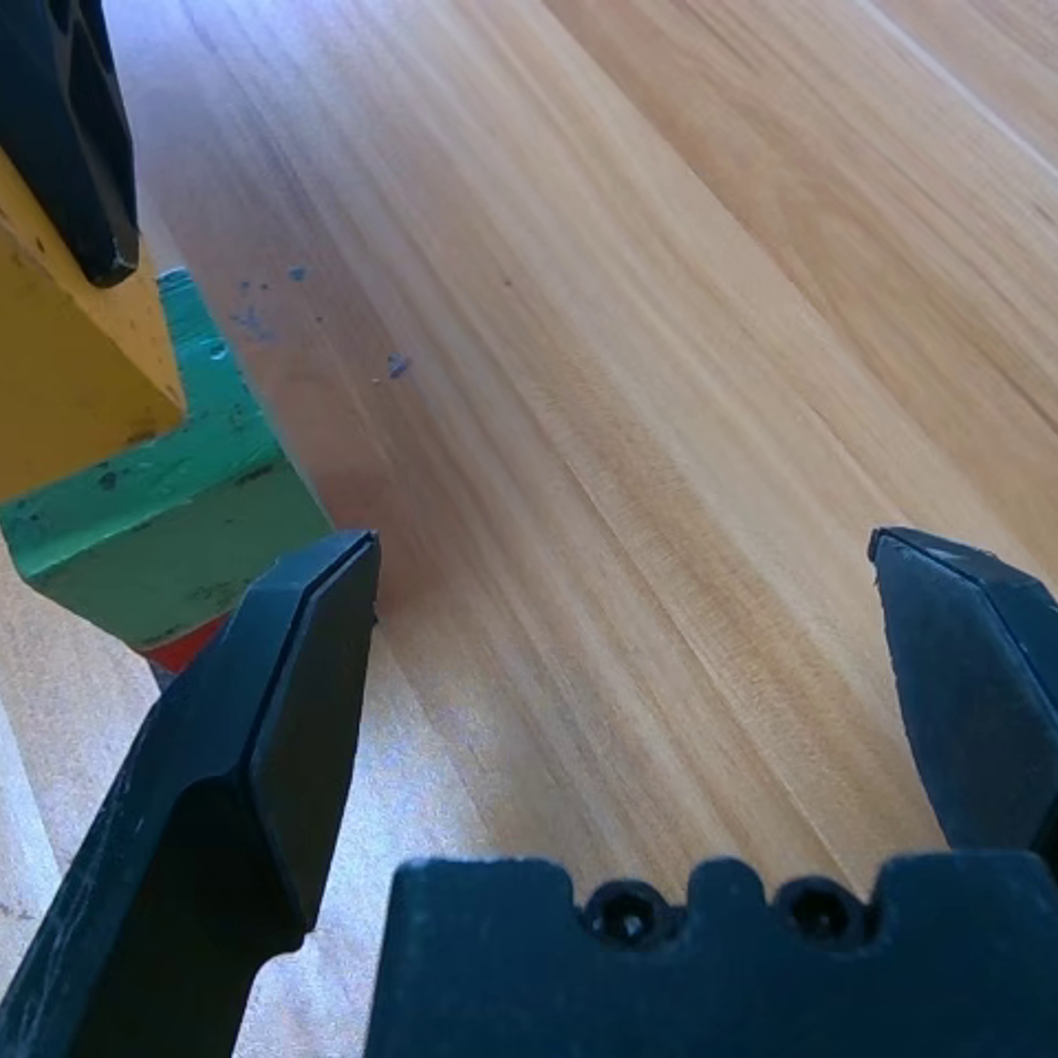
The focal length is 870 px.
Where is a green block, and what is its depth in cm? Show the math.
Pixel: (153, 538)
Edges: (9, 550), (259, 407)
Size in the image = sqrt((259 - 9)**2 + (550 - 407)**2) = 288 px
Actual size ~ 3.9 cm
Distance = focal length * actual size / size in the image = 870 * 3.9 / 288 = 11.8 cm
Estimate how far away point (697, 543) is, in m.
0.202
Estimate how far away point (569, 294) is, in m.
0.232
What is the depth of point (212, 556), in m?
0.137
